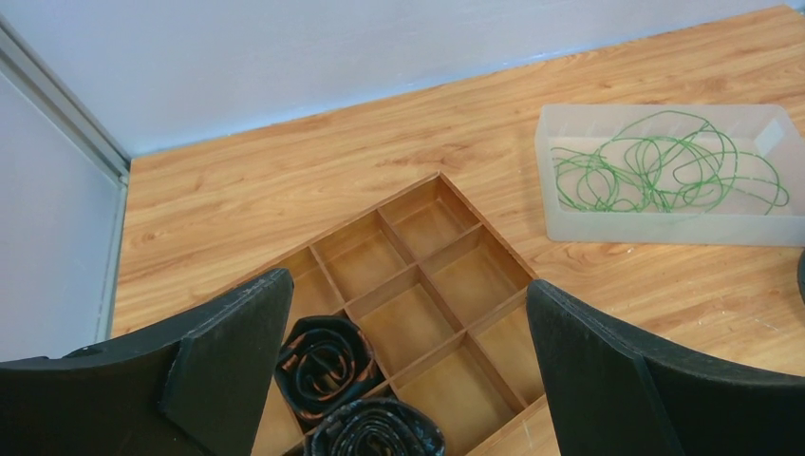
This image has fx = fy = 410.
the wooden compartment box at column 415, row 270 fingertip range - 0.282 m
